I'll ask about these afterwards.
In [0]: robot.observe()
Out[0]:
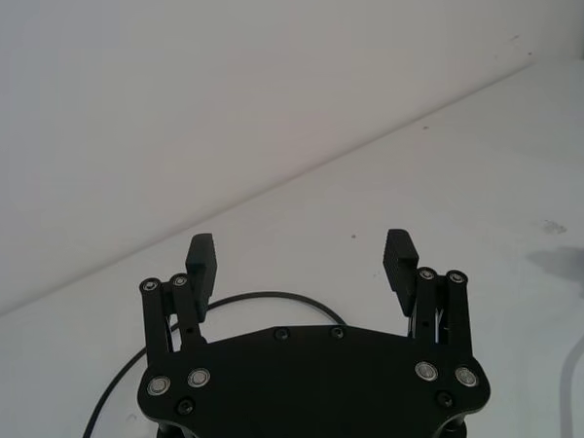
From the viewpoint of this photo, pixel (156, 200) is 18.6 in away.
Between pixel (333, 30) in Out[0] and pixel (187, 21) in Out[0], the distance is 8.4 in.
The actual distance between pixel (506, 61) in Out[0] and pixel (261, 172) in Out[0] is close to 23.2 in.
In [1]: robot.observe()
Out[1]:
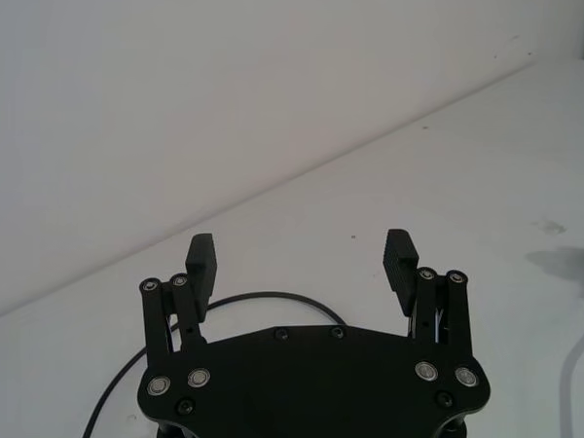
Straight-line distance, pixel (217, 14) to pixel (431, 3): 14.7 in.
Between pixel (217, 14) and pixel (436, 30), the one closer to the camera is pixel (217, 14).
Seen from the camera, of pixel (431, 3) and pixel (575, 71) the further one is pixel (575, 71).
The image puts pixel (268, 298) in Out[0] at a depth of 15.7 in.
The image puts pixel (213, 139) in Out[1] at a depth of 19.3 in.
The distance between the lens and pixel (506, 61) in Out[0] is 30.6 in.
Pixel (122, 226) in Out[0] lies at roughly 18.1 in from the camera.
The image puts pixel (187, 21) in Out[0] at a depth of 16.9 in.
